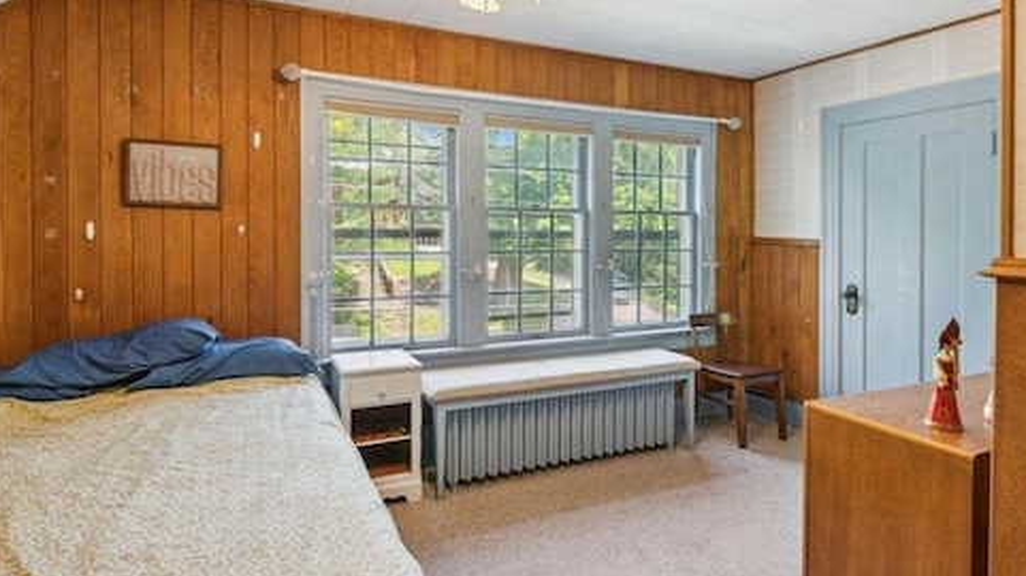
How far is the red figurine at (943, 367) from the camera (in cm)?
164.4
